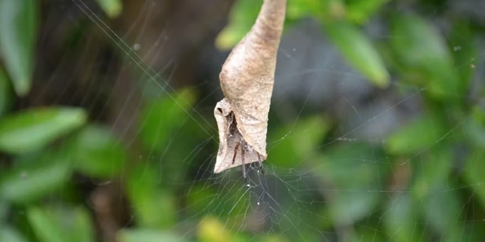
the green leaf at (x=426, y=56) distance from lens: 15.2 inches.
the green leaf at (x=426, y=56) aperture needed: 0.7 inches.
